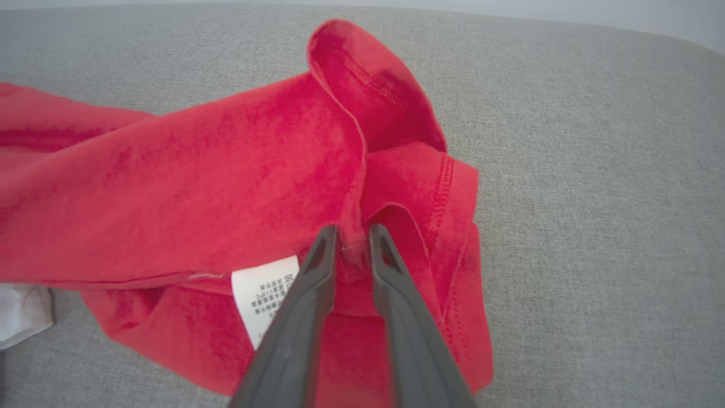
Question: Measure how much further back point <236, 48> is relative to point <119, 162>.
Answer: 10.3 centimeters

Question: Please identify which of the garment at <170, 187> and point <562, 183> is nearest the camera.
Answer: the garment at <170, 187>

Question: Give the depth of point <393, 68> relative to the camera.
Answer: 12.3 centimeters

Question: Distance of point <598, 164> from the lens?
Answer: 16.7 centimeters

